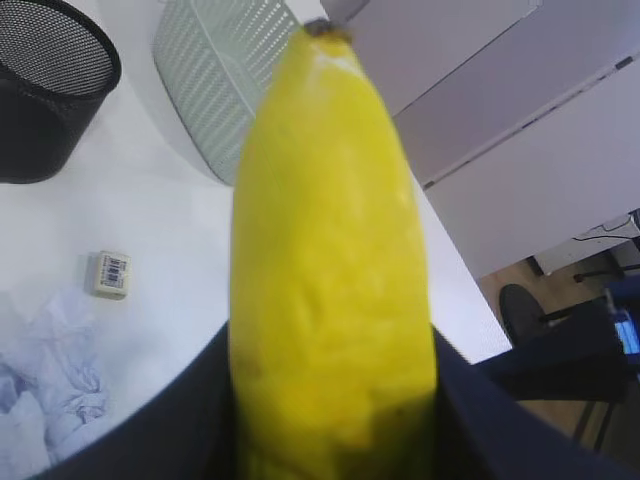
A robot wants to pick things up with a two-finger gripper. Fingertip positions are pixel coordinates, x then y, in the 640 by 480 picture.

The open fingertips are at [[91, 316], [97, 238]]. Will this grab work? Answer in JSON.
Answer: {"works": true}

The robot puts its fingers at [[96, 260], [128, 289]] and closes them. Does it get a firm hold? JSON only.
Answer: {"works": false, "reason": "too_narrow"}

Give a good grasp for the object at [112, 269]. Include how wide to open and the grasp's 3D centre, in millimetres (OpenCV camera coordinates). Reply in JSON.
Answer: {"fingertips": [[74, 271], [139, 283]], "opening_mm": 45, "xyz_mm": [-153, 40, 358]}

